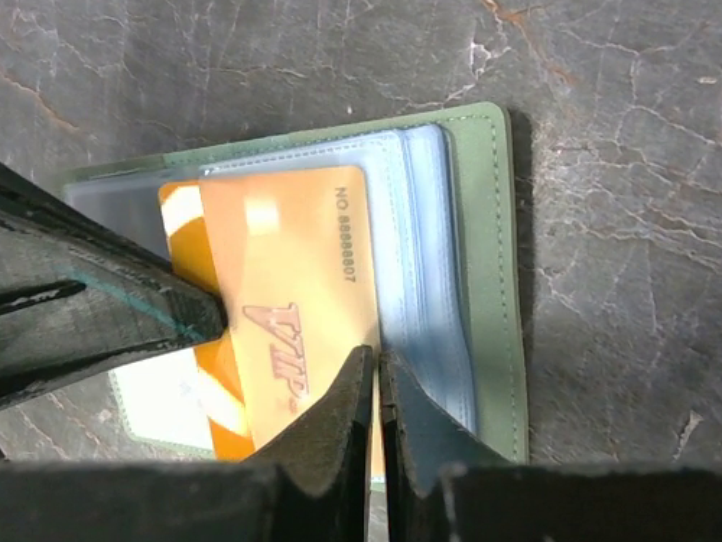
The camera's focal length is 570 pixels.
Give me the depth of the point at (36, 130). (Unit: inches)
9.7
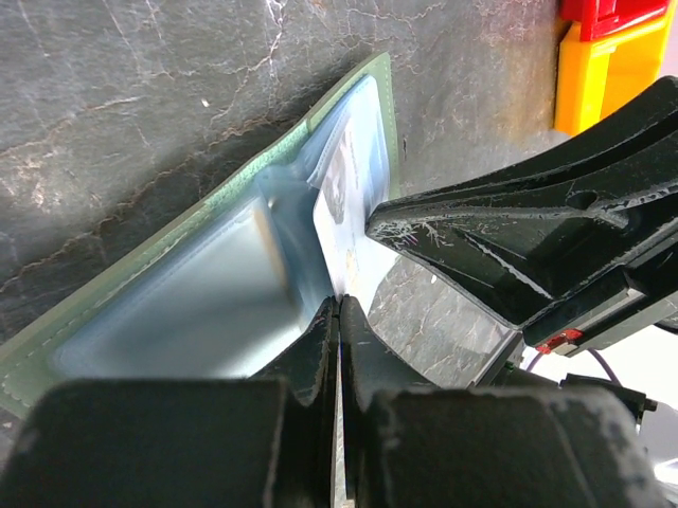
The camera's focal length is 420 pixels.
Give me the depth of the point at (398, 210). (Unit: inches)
6.8
